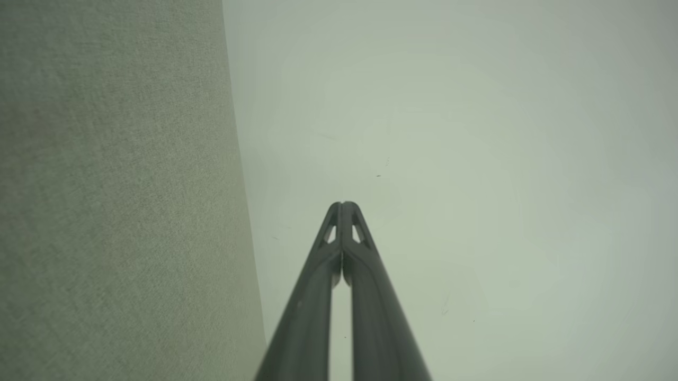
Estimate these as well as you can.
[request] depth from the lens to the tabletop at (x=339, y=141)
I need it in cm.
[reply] 53.3
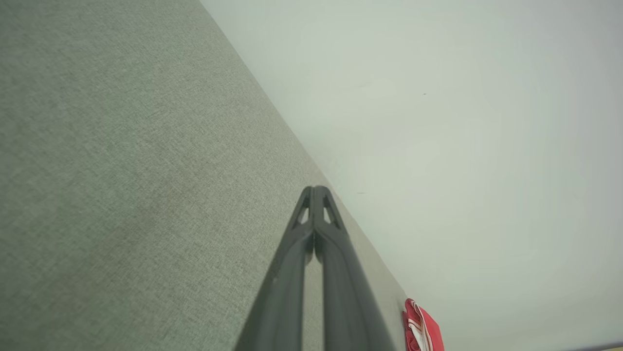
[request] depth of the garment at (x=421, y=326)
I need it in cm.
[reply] 47.1
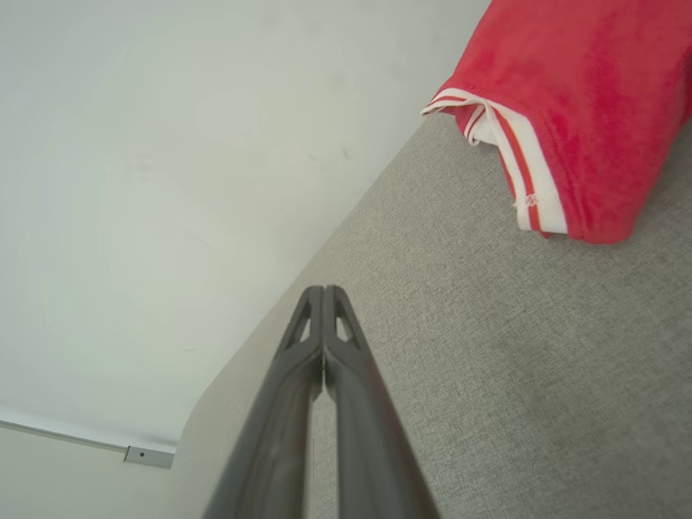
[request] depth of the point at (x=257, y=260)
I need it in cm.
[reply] 63.5
